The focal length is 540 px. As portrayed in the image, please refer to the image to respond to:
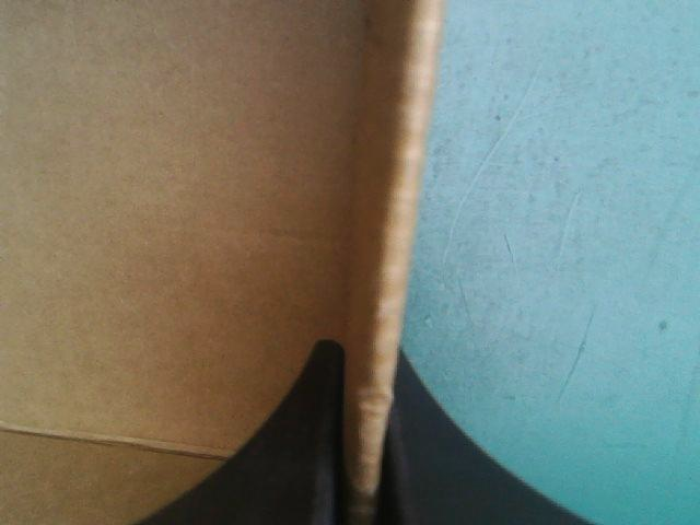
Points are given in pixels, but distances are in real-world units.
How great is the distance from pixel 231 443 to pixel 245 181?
0.300 ft

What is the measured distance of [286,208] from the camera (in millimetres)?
178

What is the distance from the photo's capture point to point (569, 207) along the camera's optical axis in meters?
0.236

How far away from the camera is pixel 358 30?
168 mm

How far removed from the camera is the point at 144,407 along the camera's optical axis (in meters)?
0.189

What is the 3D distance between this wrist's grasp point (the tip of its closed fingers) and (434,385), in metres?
0.123

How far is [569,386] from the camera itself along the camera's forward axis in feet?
0.778

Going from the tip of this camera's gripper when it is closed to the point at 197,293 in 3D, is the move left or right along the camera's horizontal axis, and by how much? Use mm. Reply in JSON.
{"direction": "left", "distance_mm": 52}

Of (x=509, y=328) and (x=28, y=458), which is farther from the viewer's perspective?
(x=509, y=328)

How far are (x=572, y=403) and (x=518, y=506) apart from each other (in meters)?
0.196

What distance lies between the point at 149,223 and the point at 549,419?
18.4 cm

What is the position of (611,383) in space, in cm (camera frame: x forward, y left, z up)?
(23.8, -11.5, -6.4)

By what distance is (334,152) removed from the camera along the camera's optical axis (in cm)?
17.5

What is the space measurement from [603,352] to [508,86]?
0.123 meters

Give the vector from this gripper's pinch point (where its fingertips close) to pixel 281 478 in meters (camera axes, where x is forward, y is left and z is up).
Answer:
(-0.053, 0.010, 0.002)

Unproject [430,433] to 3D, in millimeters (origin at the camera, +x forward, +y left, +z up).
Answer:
(81, -12, -29)

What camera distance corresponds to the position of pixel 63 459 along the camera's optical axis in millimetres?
189

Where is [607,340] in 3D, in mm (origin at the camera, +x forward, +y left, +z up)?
(238, -113, -45)

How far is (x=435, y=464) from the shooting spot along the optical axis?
0.073 meters

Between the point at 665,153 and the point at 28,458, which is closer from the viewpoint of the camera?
the point at 28,458

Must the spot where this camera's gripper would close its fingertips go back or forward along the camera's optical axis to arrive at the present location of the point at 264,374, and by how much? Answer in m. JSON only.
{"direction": "forward", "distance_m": 0.064}

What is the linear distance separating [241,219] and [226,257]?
0.014 m

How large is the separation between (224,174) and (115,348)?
0.071 metres

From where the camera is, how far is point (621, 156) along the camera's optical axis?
237mm

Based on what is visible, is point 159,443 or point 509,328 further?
point 509,328
